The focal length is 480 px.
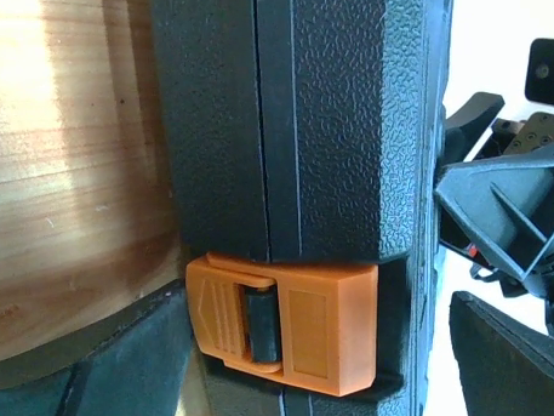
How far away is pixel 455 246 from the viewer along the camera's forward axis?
0.269 metres

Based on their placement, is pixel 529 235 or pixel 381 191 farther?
pixel 529 235

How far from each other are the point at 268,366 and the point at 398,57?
0.089m

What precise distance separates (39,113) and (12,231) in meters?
0.028

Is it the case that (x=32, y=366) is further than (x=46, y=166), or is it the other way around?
(x=46, y=166)

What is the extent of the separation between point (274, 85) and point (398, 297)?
0.206 ft

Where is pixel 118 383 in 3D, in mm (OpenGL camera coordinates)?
(-32, -36, -97)

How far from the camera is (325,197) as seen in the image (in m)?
0.115

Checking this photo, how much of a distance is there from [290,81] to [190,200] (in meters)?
0.044

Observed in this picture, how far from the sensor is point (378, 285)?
0.123 m

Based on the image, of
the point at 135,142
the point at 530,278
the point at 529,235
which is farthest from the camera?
the point at 530,278

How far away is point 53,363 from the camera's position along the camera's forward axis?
0.084 m

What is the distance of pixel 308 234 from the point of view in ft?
0.390

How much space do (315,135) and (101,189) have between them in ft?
0.208

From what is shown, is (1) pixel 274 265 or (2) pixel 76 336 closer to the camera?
(2) pixel 76 336

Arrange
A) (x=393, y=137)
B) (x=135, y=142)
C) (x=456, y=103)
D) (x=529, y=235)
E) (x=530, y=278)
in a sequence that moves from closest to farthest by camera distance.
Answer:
(x=393, y=137)
(x=135, y=142)
(x=529, y=235)
(x=530, y=278)
(x=456, y=103)

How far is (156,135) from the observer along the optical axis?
0.152 m

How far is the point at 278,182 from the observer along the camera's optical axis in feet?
0.387

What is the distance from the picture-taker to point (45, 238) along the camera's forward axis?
0.122 meters

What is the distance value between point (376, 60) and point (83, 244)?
8.9 centimetres

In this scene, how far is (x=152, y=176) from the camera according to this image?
0.152m

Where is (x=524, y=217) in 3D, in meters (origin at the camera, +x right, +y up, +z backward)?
(0.123, -0.005, -0.224)

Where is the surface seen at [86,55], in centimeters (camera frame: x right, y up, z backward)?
(-4.8, 3.9, -12.7)
